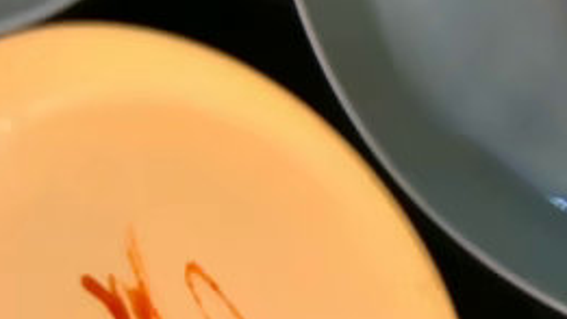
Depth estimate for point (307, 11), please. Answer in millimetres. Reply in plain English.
It's about 136 millimetres away.
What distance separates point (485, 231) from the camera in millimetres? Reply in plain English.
Approximately 128 millimetres.
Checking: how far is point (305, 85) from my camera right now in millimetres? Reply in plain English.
Point (305, 85) sits about 162 millimetres away.
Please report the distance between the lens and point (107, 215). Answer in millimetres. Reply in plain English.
Estimated at 181 millimetres.
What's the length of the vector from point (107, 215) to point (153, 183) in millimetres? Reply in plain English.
approx 16 millimetres
